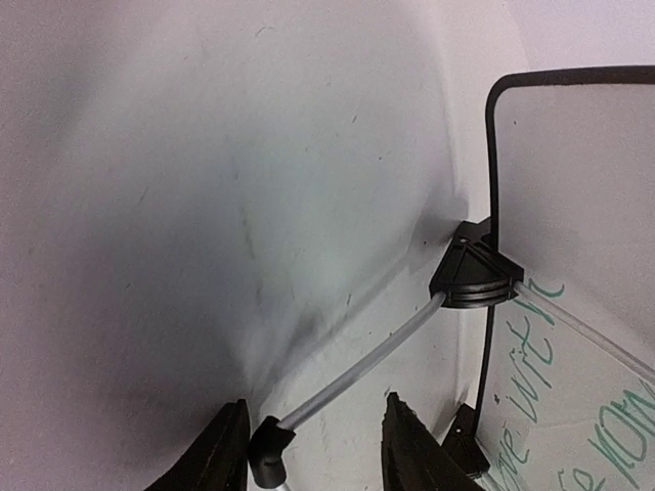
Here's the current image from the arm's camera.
Along the optical axis, what's the offset from the spot at pixel (161,319) to the spot at pixel (464,157) in meters? Number only.
0.110

Along the optical axis, what's the offset from the spot at pixel (120,298) to the spot at pixel (480,102) in meters? Number only.
0.134

Along the optical axis, what's the offset from the spot at pixel (311,125) to the spot at pixel (546,429) in meters? Number only.
0.024

What's the depth of the spot at pixel (284,457) in this frame in meters? Number only.
0.110

Give an estimate of the distance between the spot at pixel (480,102) and the spot at pixel (546,429). [meters] Number only.
0.198

I need the actual distance from the spot at pixel (284,457) to the spot at pixel (464,157), not the on-screen one. [meters] Number only.
0.178

